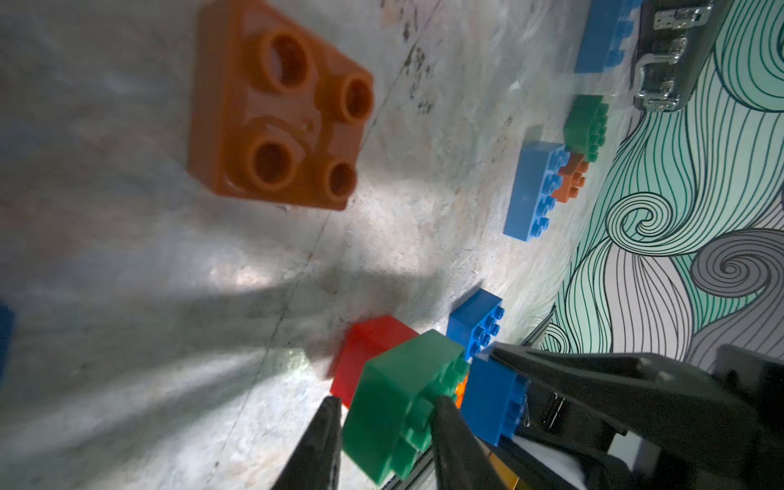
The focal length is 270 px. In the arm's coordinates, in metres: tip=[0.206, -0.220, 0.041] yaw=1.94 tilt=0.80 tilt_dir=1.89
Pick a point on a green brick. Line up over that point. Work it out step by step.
Green brick: pixel (420, 371)
Going straight down, the gripper lands at: (387, 405)
Offset right in the image ≈ 0.014 m
Offset up in the image ≈ 0.006 m
Image right, in the arm's axes = (cos(yaw), sin(yaw)) = (cos(1.94), sin(1.94)) = (-0.361, 0.933)
Image up, in the arm's axes = (-sin(yaw), cos(yaw)) = (-0.933, -0.361)
Move = offset right × image right + offset up × image up = 0.014 × (-0.361, 0.933) + 0.006 × (-0.933, -0.361) = (-0.011, 0.011) m
Target = tip + move = (0.206, -0.220) + (-0.011, 0.011) = (0.195, -0.209) m
Length of the move = √((-0.011)² + 0.011²) = 0.016 m
Already lined up (within 0.02 m)? 0.016 < 0.02, so yes
